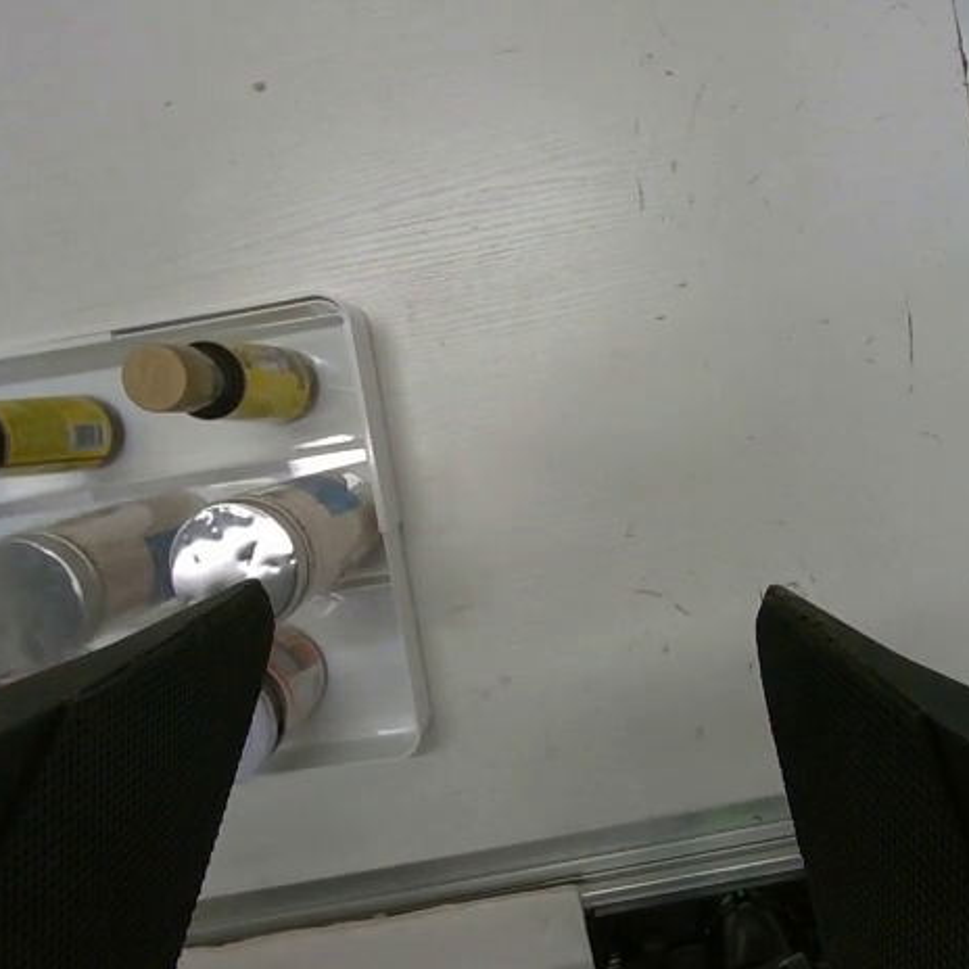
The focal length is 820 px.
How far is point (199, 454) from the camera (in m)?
0.489
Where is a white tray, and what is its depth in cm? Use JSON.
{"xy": [370, 719], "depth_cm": 50.6}
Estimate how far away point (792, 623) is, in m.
0.128
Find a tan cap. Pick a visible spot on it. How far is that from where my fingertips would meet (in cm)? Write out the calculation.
Where the fingertips would meet: pixel (510, 604), depth ≈ 14.9 cm
Tan cap: pixel (166, 376), depth ≈ 33.4 cm
Ahead = object depth − fingertip depth = 33.4 − 14.9 = 18.5 cm
Right of the fingertips ≈ -15.0 cm
Down from the fingertips ≈ -7.3 cm
Distance = √(ahead² + right² + down²) = √(18.5² + (-15.0)² + (-7.3)²) = 24.9 cm
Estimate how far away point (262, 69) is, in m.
0.467
